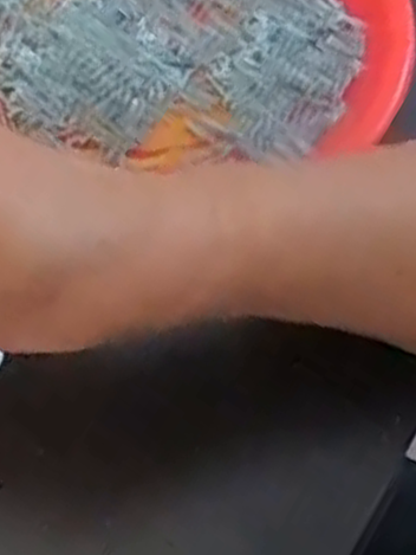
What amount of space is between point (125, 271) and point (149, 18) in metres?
0.207

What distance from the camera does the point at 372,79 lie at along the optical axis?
1.302 feet

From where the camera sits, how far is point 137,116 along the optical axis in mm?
396

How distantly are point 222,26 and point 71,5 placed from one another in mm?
70

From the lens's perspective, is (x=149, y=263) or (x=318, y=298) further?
(x=318, y=298)

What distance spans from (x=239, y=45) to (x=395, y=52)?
68mm

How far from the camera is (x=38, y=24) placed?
0.417m

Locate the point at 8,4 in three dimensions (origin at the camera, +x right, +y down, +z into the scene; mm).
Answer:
(-92, -126, 429)

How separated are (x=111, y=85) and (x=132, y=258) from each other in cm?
16.7

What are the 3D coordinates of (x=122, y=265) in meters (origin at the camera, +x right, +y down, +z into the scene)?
(-0.023, -0.003, 0.250)

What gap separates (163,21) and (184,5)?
14mm

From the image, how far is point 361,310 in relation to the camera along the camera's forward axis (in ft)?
0.996

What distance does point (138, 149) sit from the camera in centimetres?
39.1

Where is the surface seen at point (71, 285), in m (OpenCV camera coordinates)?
(-0.036, 0.002, 0.246)

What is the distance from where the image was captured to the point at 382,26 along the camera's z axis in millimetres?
405

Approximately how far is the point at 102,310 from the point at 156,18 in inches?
8.32

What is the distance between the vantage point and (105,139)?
39.2 centimetres

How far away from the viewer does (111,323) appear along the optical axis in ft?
0.845

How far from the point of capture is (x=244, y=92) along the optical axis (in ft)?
1.324
